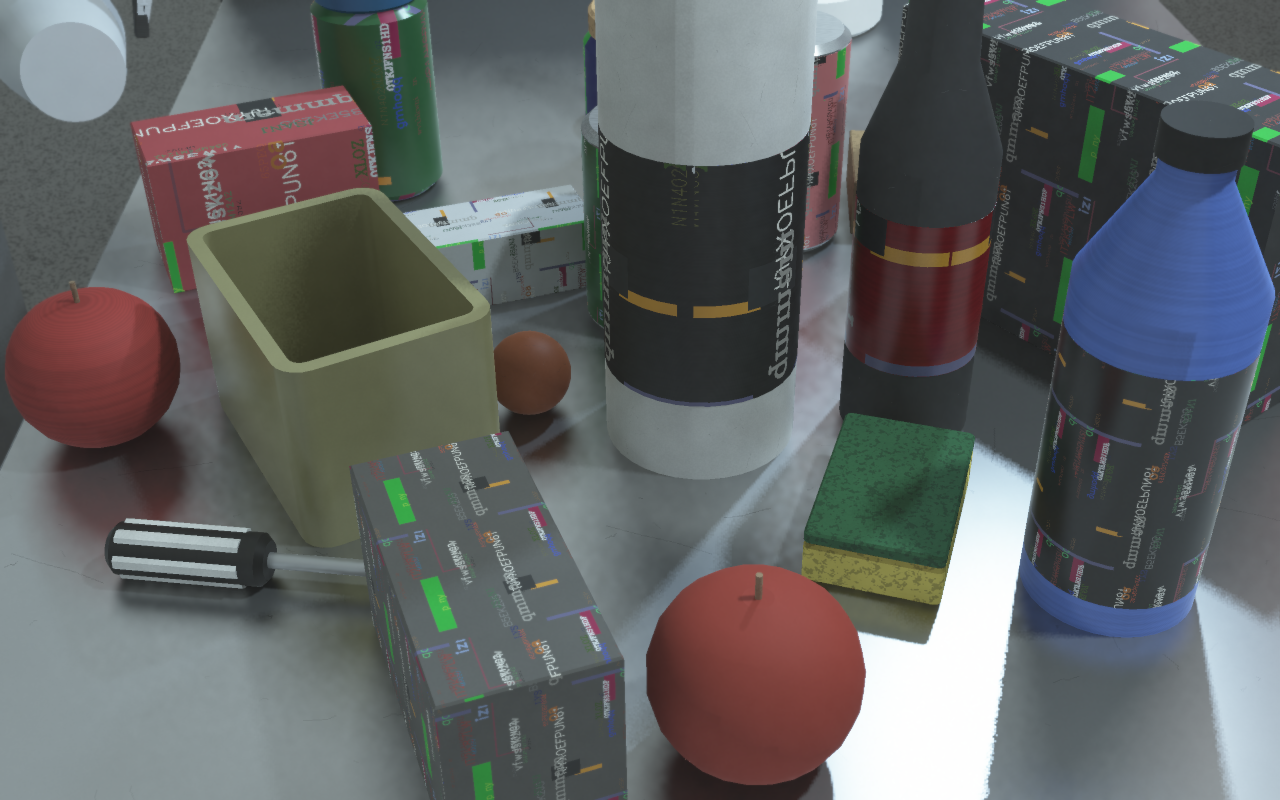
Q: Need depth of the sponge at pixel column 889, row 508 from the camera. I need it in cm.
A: 61.5 centimetres
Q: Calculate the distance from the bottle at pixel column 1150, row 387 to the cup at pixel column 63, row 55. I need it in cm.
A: 62.0 centimetres
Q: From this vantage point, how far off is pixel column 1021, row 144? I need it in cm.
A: 72.1 centimetres
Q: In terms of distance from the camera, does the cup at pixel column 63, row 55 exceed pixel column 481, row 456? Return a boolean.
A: true
